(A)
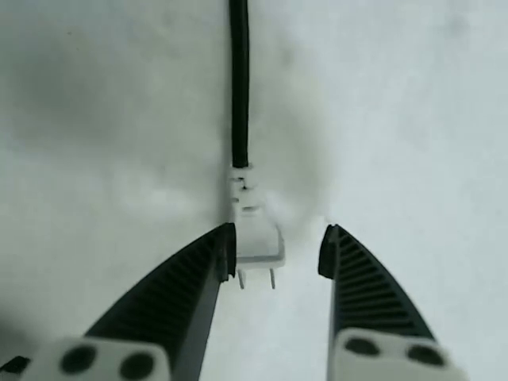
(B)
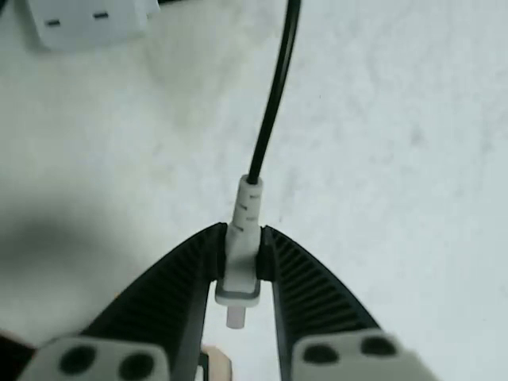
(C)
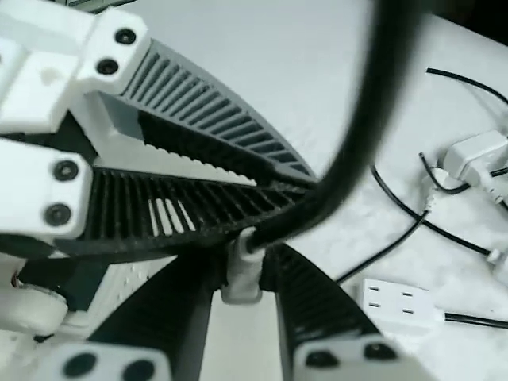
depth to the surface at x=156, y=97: 0.106 m
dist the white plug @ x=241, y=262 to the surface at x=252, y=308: 0.173 m
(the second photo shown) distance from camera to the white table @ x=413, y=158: 0.213 m
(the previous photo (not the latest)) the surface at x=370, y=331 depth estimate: 0.084 m
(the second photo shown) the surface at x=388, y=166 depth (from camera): 0.213 m
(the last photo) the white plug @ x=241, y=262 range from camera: 0.111 m
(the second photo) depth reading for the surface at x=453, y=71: 0.201 m
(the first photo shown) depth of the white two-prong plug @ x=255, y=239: 0.144 m
